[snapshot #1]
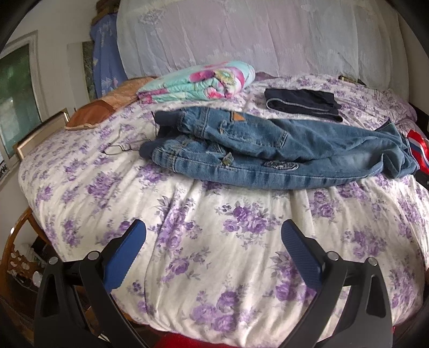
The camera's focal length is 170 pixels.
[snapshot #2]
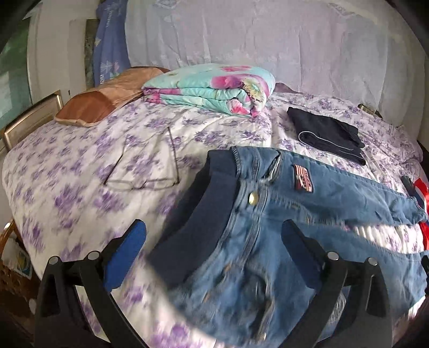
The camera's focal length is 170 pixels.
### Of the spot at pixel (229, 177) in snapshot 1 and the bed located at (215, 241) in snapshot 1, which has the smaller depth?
Of the two, the spot at pixel (229, 177) in snapshot 1 and the bed located at (215, 241) in snapshot 1, the one nearest the camera is the bed located at (215, 241) in snapshot 1.

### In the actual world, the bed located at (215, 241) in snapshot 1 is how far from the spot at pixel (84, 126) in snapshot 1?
Going straight from the bed located at (215, 241) in snapshot 1 to the spot at pixel (84, 126) in snapshot 1 covers 73.2 centimetres.

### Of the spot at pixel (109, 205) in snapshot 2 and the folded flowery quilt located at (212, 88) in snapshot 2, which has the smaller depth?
Between the spot at pixel (109, 205) in snapshot 2 and the folded flowery quilt located at (212, 88) in snapshot 2, the one that comes first in depth is the spot at pixel (109, 205) in snapshot 2.

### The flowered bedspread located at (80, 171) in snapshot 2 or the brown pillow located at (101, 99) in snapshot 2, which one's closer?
Between the brown pillow located at (101, 99) in snapshot 2 and the flowered bedspread located at (80, 171) in snapshot 2, the one that comes first in depth is the flowered bedspread.

